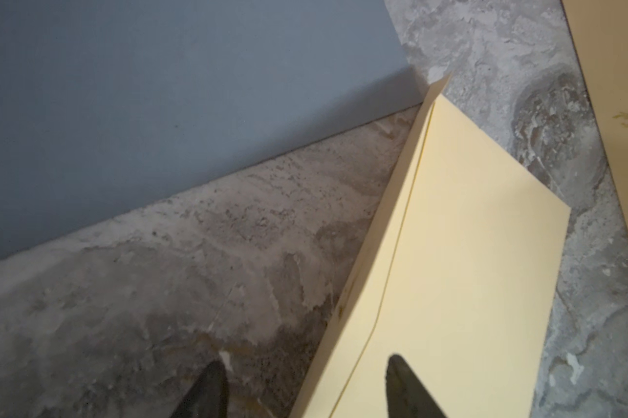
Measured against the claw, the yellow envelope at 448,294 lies right.
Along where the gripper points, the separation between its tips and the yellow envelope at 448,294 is 0.048 m.
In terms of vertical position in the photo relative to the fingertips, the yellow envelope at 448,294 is further up.
